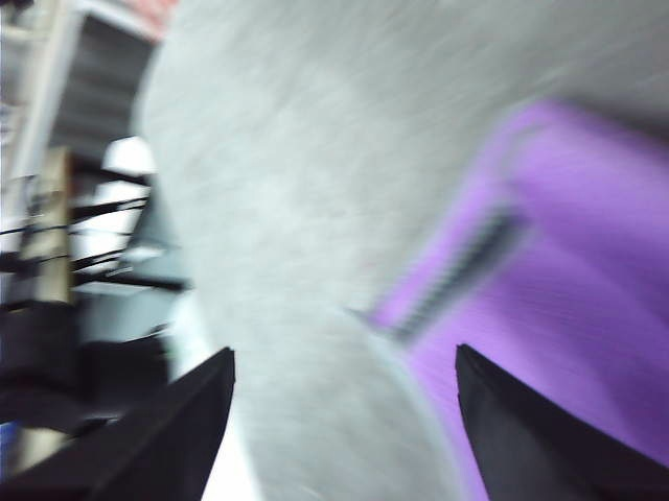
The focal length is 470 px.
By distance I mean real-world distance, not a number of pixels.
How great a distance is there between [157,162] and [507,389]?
48.8 cm

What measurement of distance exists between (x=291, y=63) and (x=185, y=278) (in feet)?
0.649

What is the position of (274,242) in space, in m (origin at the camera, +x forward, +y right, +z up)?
(0.312, -0.046, 0.004)

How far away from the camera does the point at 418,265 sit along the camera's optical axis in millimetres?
202

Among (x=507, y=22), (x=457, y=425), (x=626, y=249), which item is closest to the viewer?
(x=626, y=249)

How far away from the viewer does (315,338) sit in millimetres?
264

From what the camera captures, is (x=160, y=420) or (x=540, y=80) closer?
(x=160, y=420)

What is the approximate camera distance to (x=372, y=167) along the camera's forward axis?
9.97 inches

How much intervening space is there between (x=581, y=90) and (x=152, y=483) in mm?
181

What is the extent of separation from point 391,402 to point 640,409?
0.105 metres

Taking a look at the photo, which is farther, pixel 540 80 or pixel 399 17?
pixel 399 17

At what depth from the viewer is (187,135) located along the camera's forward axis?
46.1 cm

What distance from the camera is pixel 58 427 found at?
1.163ft

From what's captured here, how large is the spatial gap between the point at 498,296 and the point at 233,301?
0.702 feet

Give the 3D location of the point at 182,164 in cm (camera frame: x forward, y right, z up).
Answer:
(45.6, -15.5, 8.2)

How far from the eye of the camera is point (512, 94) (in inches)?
7.70

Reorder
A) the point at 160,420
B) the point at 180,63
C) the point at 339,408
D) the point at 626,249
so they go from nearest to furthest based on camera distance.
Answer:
the point at 160,420, the point at 626,249, the point at 339,408, the point at 180,63

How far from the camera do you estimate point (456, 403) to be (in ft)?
0.600

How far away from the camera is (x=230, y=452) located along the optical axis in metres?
0.307

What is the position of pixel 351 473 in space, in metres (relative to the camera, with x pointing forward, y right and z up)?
(0.227, 0.004, -0.107)

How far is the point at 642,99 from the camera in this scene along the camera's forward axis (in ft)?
0.519

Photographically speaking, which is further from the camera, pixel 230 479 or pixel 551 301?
pixel 230 479

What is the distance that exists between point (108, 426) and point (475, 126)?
0.585 ft
